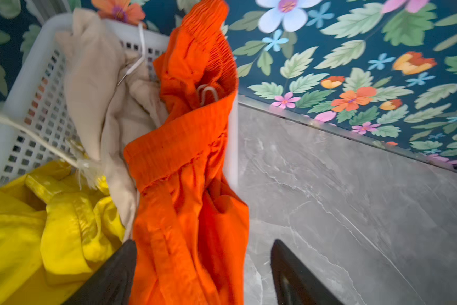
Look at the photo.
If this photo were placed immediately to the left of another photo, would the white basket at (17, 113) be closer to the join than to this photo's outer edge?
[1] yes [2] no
[2]
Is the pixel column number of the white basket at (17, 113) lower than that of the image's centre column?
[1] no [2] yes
[2]
